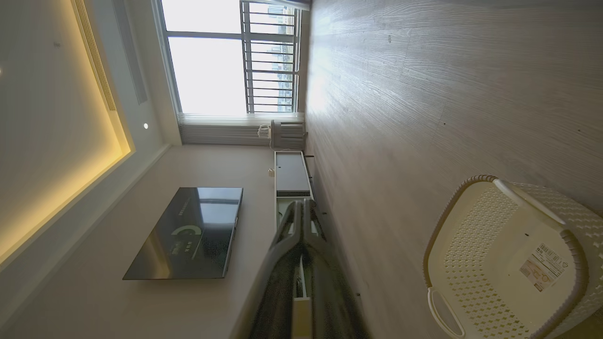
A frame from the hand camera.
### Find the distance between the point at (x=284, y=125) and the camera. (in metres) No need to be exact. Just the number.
3.64

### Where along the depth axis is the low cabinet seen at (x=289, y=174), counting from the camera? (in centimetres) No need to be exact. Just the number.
243

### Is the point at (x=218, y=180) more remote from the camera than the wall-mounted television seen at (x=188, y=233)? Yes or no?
Yes.

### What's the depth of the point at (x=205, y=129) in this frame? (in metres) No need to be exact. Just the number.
3.97

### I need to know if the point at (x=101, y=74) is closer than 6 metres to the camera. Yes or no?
Yes.

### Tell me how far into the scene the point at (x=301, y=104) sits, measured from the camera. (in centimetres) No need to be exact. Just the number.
393

